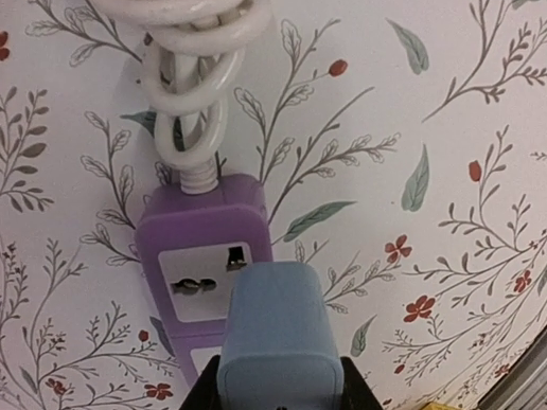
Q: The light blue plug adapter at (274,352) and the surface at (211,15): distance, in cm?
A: 8.5 centimetres
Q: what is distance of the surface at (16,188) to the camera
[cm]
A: 14.1 centimetres
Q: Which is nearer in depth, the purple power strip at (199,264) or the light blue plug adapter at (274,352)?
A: the light blue plug adapter
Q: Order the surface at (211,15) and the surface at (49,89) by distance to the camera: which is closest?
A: the surface at (211,15)
